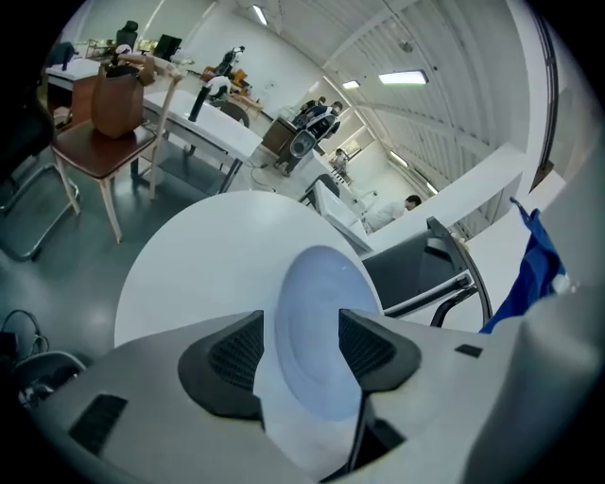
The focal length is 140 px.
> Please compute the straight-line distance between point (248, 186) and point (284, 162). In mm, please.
Around 1121 mm.
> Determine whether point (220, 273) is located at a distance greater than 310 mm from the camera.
No.
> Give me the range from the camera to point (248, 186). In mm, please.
Around 1699 mm.
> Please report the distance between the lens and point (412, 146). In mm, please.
Around 2994 mm.
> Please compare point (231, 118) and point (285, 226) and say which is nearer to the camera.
Point (285, 226).
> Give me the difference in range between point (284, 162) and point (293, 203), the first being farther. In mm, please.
Around 2130 mm.
